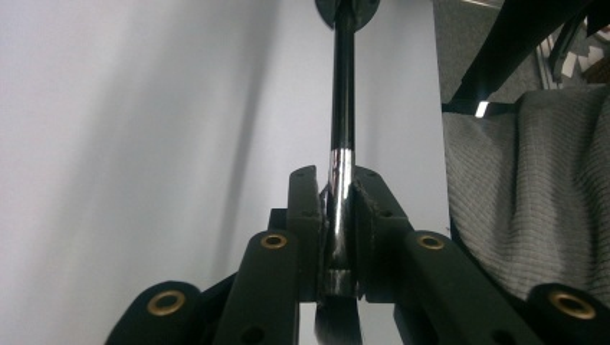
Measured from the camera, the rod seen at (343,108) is 0.103 meters away.
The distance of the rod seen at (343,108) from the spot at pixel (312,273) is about 0.054 meters.
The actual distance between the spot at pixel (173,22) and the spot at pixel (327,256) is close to 0.212 meters.
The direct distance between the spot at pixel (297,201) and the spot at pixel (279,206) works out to 0.103 meters.
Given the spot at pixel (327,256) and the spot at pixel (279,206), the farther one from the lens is the spot at pixel (279,206).
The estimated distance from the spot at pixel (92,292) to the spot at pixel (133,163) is 0.073 meters.
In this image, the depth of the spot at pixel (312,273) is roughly 0.079 meters.
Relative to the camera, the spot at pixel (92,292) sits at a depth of 0.161 meters.
